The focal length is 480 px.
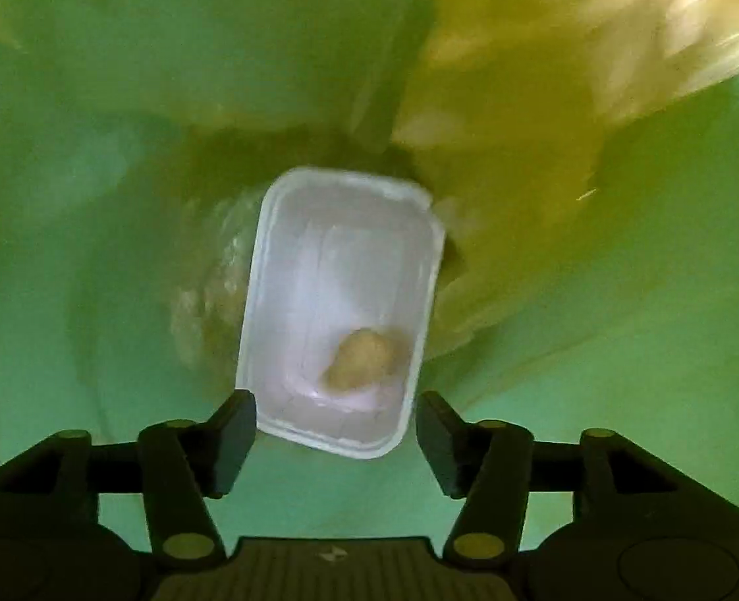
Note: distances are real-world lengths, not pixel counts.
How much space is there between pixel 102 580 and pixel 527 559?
0.05 m

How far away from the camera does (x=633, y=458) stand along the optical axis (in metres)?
0.08

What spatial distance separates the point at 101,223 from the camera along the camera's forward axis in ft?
0.47

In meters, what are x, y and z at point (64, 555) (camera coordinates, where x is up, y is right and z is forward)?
(-0.033, -0.038, 0.047)

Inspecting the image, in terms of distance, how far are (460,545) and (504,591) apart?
10 mm

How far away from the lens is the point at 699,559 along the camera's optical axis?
0.05 m

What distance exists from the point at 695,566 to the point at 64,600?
7.6 centimetres

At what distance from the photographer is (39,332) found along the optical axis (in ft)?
0.49

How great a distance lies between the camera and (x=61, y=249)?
0.15m

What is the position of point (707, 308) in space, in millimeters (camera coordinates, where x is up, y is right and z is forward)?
(-4, 111, 133)

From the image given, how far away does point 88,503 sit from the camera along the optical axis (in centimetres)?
6.3

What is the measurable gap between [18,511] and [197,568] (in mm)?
29

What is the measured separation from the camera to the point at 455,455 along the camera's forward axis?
9.6cm

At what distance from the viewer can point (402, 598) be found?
0.05 m

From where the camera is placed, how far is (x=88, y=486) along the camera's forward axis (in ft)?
0.22

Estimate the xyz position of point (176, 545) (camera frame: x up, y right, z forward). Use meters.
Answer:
(-0.033, -0.025, 0.055)

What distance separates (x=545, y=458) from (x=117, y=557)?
7.3 centimetres
